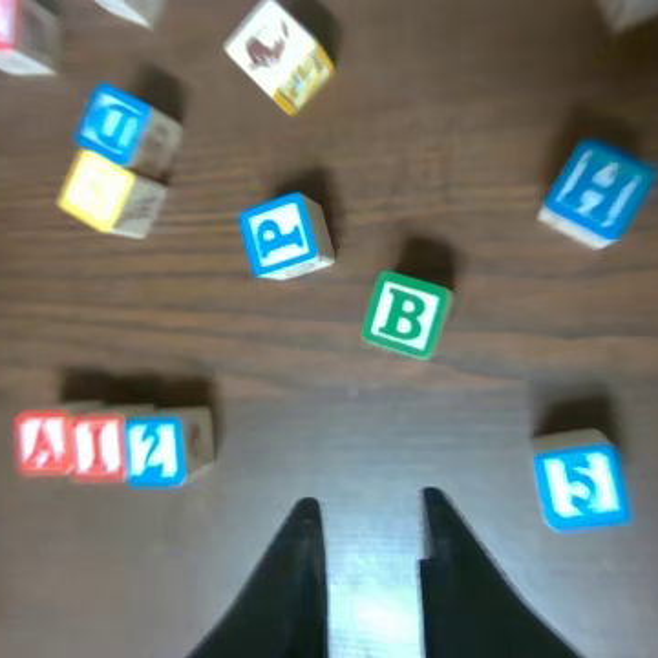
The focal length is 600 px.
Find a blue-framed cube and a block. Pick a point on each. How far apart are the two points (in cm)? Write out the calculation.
Blue-framed cube: pixel (282, 225), depth ≈ 24.7 cm
Block: pixel (604, 183), depth ≈ 21.8 cm
Offset across the image ≈ 12.2 cm
Depth offset = 24.7 - 21.8 = 2.9 cm
Straight-line distance = √(offset across the image² + depth offset²) = √(12.2² + 2.9²) = 12.5 cm
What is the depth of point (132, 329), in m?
0.300
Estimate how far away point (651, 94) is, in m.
0.241
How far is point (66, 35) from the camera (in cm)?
30.1
